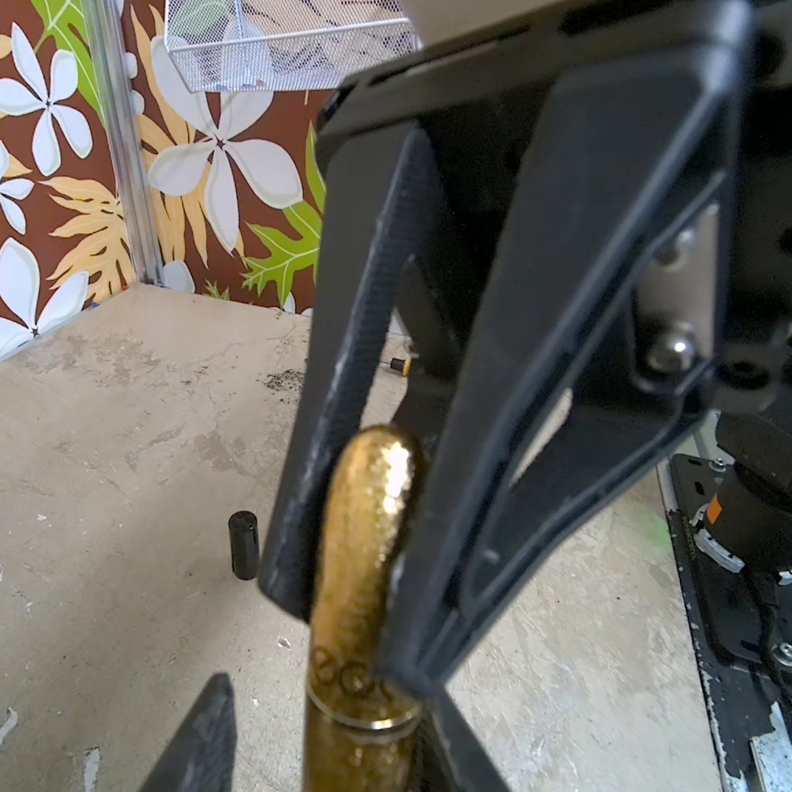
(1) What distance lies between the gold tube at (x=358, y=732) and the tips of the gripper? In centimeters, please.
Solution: That's about 2.3 cm.
